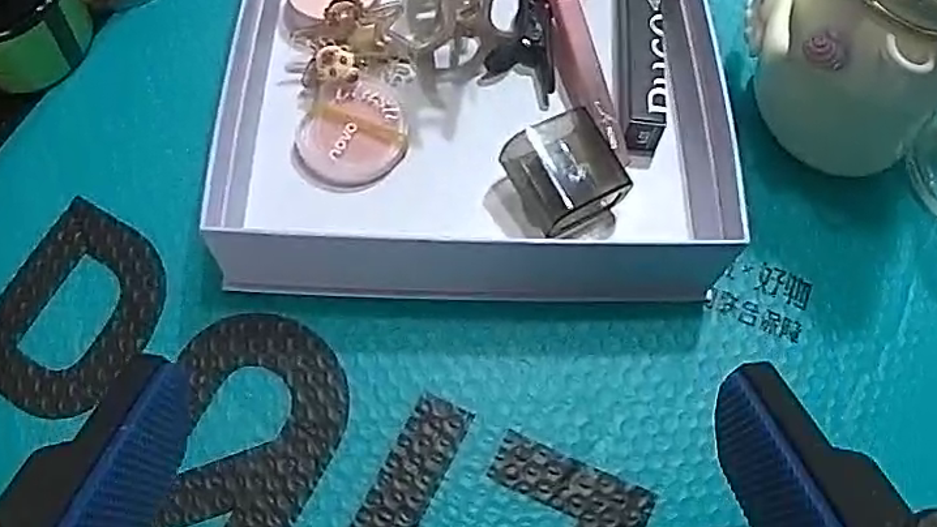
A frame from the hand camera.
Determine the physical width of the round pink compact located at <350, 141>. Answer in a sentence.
The real-world width of the round pink compact located at <350, 141> is close to 5.4 cm.

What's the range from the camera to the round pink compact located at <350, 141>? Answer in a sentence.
Relative to the camera, the round pink compact located at <350, 141> sits at a depth of 38.0 cm.

